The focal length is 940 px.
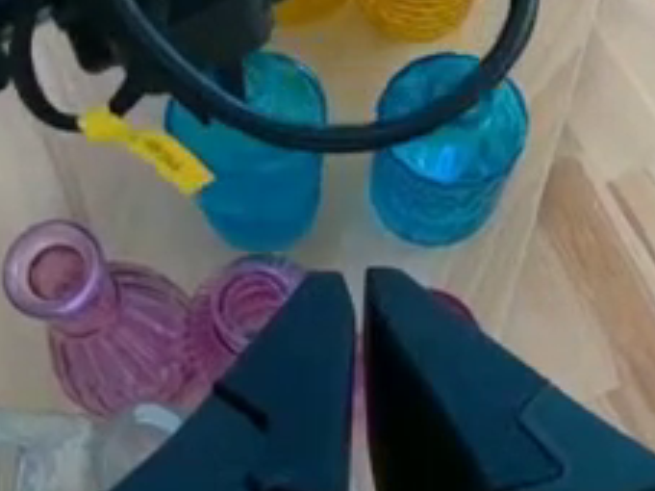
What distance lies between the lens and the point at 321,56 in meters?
0.497

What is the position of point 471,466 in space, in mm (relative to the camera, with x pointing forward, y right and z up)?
(66, 10, -15)

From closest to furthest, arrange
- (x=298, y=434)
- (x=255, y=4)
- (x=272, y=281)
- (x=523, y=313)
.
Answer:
(x=298, y=434) → (x=255, y=4) → (x=272, y=281) → (x=523, y=313)

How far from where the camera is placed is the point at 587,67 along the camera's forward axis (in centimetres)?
54.3

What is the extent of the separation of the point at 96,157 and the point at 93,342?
203mm

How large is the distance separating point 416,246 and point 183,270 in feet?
0.380

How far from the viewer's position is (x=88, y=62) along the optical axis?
313 mm

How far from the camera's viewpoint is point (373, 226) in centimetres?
47.1

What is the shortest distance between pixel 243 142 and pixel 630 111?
0.255 m

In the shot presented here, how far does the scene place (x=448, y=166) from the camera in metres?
0.387

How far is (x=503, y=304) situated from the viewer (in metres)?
0.460

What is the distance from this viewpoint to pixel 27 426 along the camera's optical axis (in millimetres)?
367

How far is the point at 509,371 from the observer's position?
79mm

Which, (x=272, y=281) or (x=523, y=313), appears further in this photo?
(x=523, y=313)

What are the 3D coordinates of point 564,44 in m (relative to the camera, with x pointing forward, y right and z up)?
(0.499, 0.125, 0.107)

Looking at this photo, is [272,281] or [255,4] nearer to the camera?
[255,4]

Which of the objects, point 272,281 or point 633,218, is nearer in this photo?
point 272,281

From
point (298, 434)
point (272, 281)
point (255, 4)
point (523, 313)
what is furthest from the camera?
point (523, 313)

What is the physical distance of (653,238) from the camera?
513mm

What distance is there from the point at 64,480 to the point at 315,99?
0.180 meters

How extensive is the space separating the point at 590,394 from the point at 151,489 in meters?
0.455

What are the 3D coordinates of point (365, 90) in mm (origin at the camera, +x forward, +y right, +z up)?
(491, 19, 82)

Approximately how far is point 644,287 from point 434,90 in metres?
0.190
